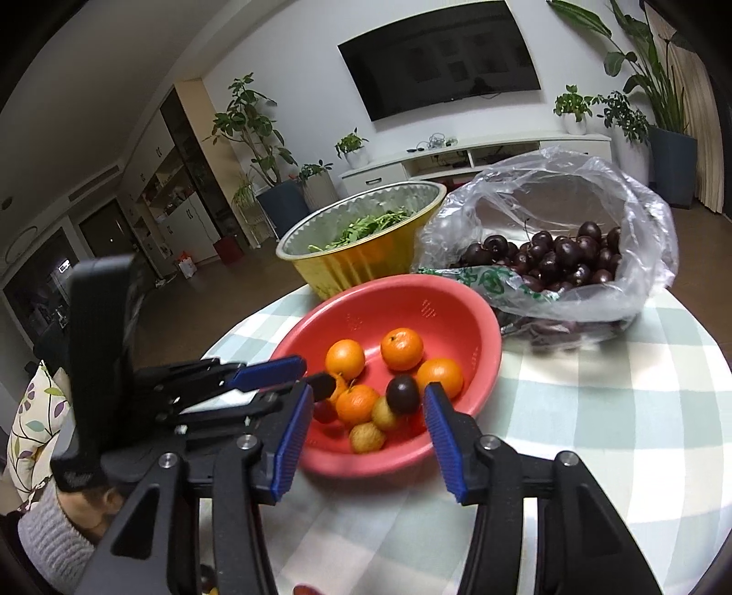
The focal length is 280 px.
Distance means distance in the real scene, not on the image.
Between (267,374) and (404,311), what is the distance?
0.490 feet

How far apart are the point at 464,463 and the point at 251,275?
2467mm

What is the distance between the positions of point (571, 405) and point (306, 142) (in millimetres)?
2701

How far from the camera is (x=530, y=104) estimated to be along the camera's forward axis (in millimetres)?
1310

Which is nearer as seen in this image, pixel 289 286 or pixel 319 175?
pixel 289 286

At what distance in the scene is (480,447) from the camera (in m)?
0.074

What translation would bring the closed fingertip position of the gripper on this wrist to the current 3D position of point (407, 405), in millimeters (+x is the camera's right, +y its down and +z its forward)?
(25, 20, 44)

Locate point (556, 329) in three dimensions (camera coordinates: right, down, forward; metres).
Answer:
(0.155, 0.010, 0.193)

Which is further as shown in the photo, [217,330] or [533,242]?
[217,330]

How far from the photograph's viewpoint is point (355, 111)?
1.857 meters

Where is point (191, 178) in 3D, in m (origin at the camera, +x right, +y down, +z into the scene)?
(-2.105, -1.676, 2.592)

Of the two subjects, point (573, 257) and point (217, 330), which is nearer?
point (573, 257)

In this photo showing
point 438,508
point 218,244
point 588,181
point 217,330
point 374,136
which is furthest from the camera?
point 218,244

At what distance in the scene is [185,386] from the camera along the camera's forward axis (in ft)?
0.502

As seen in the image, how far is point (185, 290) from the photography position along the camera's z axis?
117.51 inches

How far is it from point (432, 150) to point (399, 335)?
1.974 meters

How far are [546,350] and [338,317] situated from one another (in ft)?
0.676

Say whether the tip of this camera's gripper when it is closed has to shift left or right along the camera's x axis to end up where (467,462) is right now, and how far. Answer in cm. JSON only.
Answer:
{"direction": "right", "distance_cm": 2.8}

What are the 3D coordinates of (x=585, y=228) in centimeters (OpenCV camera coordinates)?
(24.1, -9.8, 22.8)

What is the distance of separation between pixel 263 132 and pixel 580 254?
8.593 feet

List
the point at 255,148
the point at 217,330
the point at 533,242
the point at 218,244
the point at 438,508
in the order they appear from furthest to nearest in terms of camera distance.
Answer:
1. the point at 218,244
2. the point at 255,148
3. the point at 217,330
4. the point at 533,242
5. the point at 438,508

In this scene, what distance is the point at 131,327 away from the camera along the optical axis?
9.6 cm

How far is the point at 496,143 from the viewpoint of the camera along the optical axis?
1452 mm

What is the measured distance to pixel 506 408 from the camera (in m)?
0.189

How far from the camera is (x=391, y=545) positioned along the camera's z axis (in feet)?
0.458

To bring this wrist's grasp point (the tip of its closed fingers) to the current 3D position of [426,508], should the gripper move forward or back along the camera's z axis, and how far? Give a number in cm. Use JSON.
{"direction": "forward", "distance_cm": 2.5}

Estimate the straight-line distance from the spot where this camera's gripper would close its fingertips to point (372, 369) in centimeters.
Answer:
14.7
